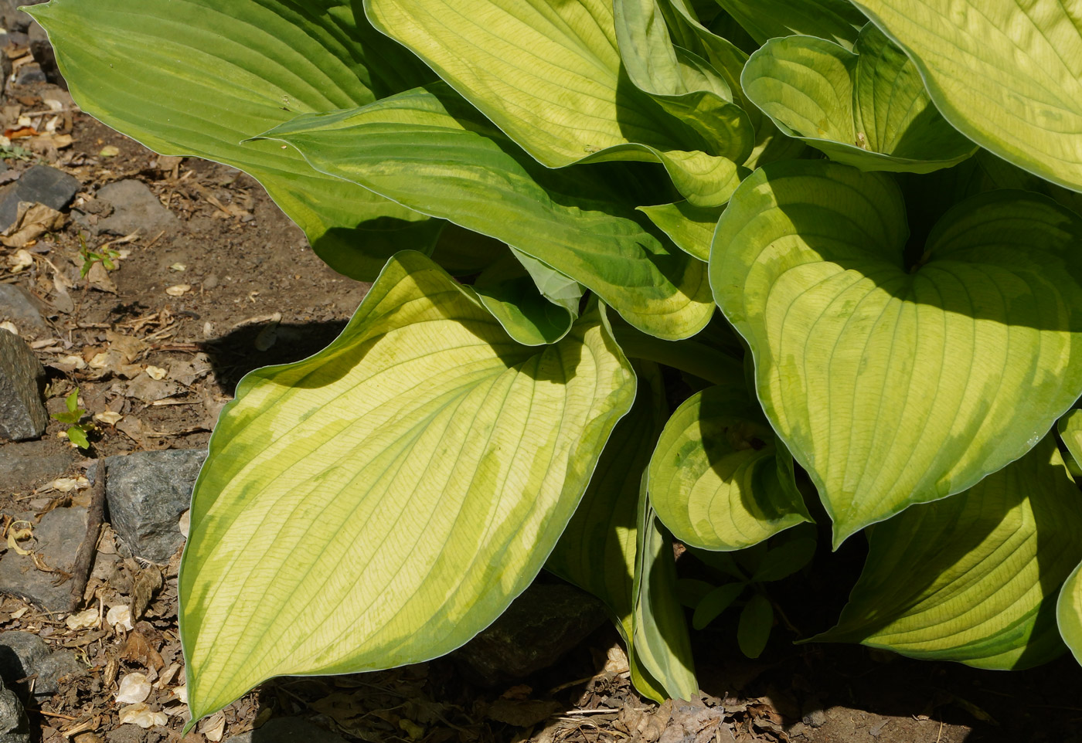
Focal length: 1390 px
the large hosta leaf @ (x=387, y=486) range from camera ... 551 millimetres.
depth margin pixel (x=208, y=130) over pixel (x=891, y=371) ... 115 millimetres.
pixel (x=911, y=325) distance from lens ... 513 millimetres.
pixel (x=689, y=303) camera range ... 566 millimetres.
